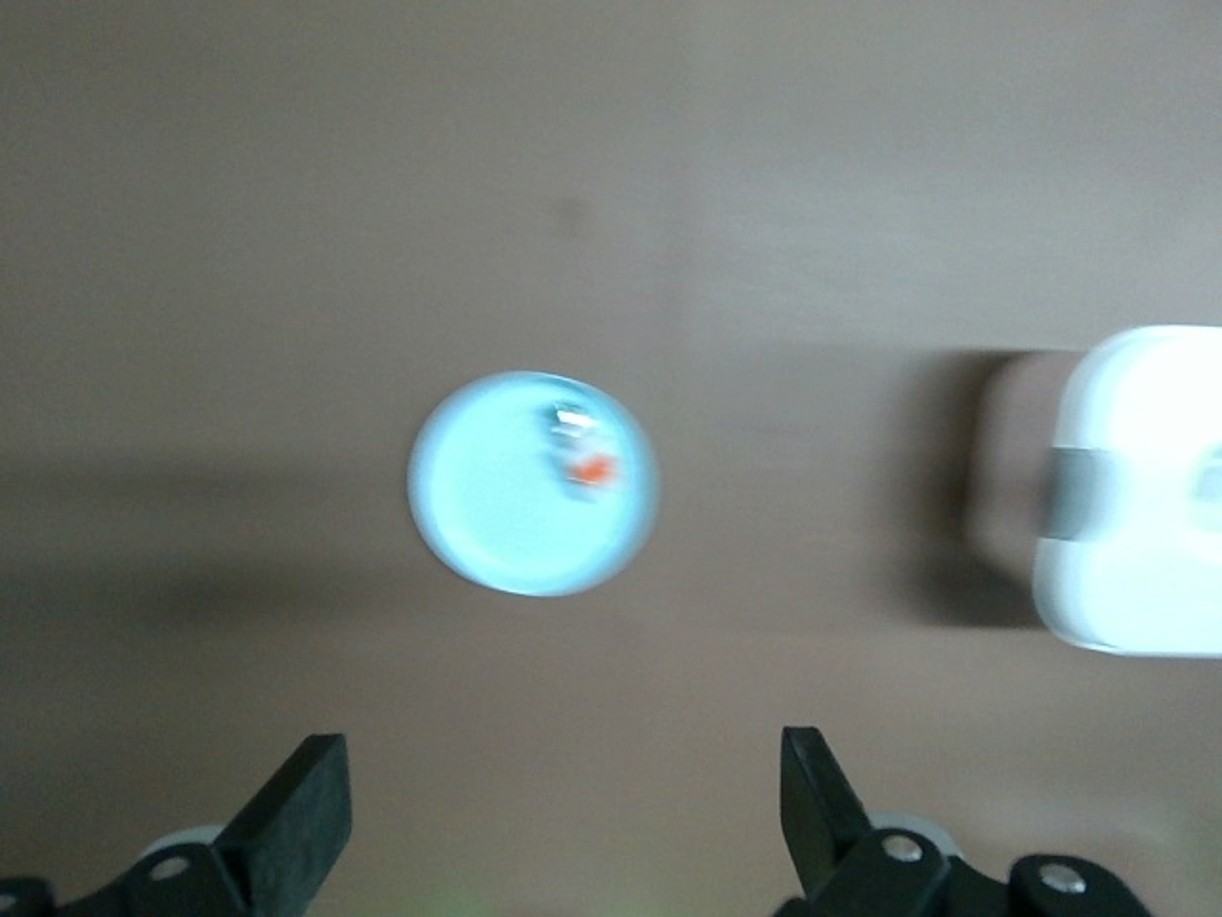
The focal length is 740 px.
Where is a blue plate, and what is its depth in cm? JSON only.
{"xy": [531, 482], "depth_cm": 61.4}
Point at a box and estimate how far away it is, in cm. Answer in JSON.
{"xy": [1142, 486], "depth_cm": 51.3}
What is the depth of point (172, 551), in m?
0.592
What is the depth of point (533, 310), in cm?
59.2
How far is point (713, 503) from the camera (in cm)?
63.9
